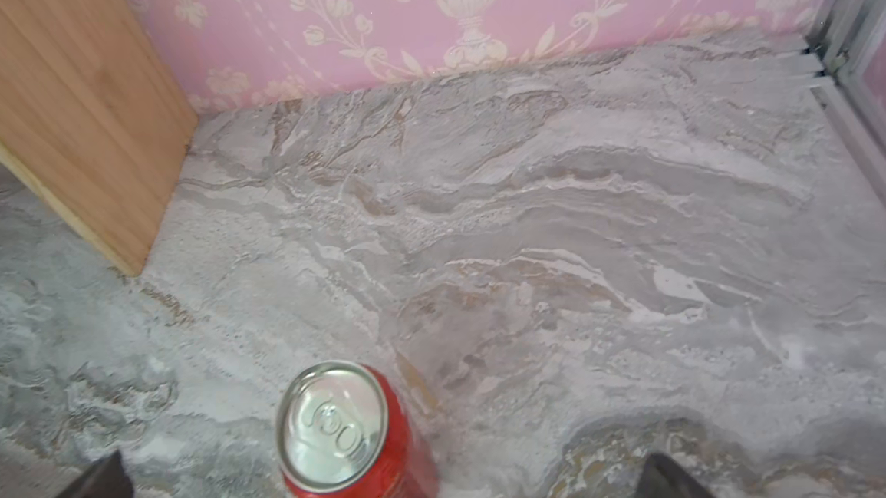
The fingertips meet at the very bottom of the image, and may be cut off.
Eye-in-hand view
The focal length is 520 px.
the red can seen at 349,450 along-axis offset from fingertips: 9.3 centimetres
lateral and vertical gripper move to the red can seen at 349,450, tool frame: left 1.3 centimetres, down 10.9 centimetres
